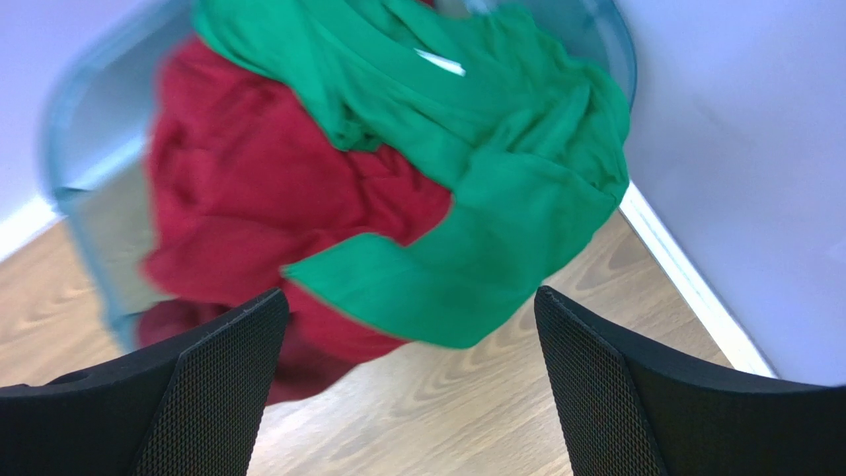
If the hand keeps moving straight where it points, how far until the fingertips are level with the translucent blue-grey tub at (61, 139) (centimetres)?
The fingertips would come level with the translucent blue-grey tub at (61, 139) after a forward move of 15.9 cm.

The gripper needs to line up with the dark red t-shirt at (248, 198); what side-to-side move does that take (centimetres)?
Laterally, the dark red t-shirt at (248, 198) lies away from the gripper tips by 9.6 cm left.

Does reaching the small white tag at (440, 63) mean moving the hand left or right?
In the photo, the small white tag at (440, 63) is found to the right of the gripper.

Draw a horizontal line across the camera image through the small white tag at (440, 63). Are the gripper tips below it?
Yes.

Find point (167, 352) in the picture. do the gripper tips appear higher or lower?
The gripper tips are higher in the picture.

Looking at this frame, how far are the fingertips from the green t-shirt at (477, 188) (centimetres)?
From the fingertips, the distance to the green t-shirt at (477, 188) comes to 9.0 cm.

